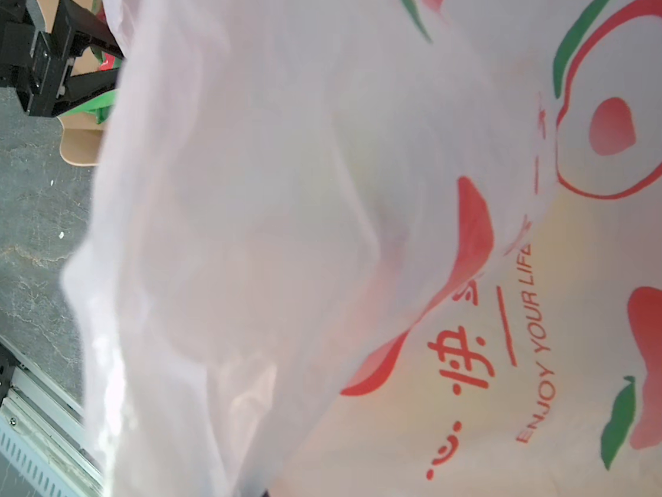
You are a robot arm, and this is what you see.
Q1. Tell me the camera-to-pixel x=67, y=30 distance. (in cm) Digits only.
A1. 19.3

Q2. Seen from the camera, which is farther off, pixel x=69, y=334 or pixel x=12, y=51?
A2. pixel x=69, y=334

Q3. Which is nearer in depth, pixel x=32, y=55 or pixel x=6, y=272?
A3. pixel x=32, y=55

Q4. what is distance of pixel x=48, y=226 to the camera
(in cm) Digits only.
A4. 40.3

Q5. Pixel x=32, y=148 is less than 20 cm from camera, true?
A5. Nope.

